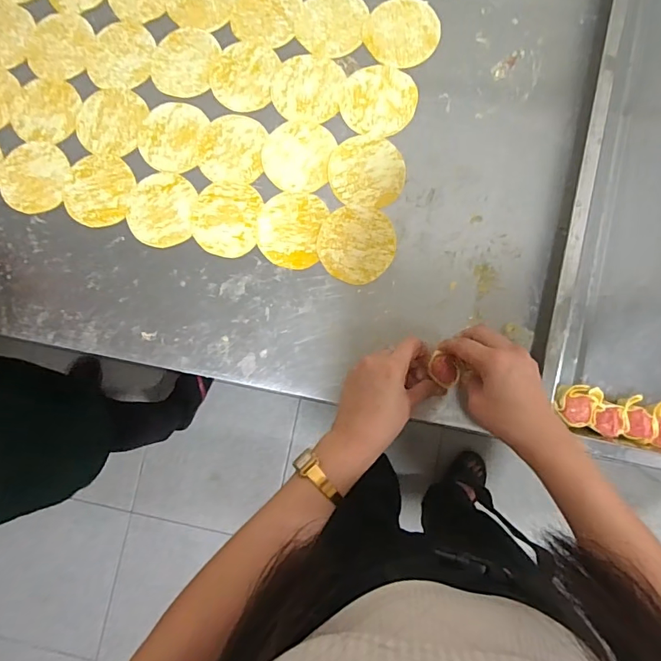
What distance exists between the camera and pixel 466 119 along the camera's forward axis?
0.500 metres

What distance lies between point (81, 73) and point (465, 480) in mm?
1084

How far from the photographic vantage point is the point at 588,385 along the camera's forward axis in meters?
0.444

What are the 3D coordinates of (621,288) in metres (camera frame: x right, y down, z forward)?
(0.302, -0.043, 0.466)

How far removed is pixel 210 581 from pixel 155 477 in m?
1.024

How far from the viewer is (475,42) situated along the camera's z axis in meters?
0.508

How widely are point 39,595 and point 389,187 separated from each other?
63.04 inches

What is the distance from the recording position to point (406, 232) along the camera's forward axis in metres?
0.496

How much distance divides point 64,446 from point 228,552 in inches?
20.86

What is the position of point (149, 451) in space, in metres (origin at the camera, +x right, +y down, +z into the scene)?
(-0.477, 0.322, 1.263)

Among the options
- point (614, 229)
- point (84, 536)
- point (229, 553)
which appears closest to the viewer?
point (229, 553)

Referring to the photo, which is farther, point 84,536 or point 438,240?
point 84,536

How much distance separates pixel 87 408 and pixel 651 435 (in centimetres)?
80.5

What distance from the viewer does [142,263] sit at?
52.5 cm

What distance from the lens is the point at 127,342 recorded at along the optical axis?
0.520 meters

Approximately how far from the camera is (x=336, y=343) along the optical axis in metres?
0.493

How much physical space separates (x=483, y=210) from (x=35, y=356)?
1340 mm

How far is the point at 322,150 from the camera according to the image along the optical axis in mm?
515

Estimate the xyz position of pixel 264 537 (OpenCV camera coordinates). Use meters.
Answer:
(-0.050, 0.161, 0.363)

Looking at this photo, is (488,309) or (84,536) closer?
(488,309)

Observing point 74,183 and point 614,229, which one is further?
point 74,183

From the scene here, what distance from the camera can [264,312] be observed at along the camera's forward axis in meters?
0.505

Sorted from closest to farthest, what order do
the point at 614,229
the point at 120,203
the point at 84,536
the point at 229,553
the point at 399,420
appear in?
the point at 229,553
the point at 399,420
the point at 614,229
the point at 120,203
the point at 84,536
